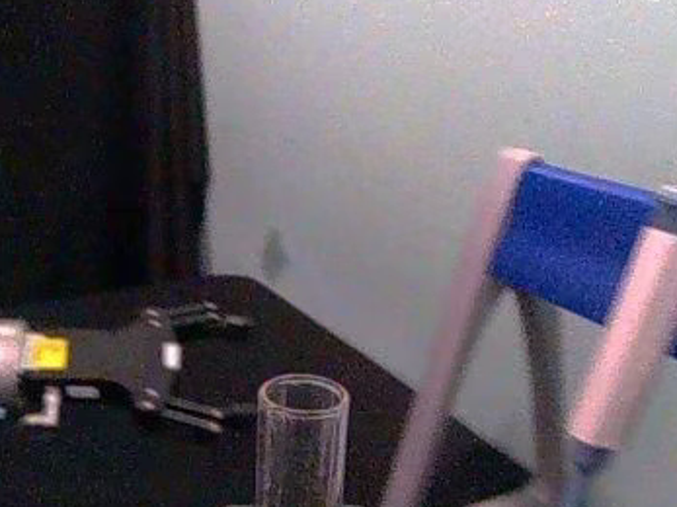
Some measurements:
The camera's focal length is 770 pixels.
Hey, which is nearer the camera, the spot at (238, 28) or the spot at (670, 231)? spot at (670, 231)
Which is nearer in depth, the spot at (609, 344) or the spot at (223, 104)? spot at (609, 344)
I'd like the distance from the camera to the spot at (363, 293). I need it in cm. 79.7
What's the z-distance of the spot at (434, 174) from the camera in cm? 67.8
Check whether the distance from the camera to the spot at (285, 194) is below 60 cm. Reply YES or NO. NO
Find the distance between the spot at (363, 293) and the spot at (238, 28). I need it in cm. 37.3
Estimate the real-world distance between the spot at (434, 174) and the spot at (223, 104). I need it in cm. 42.2
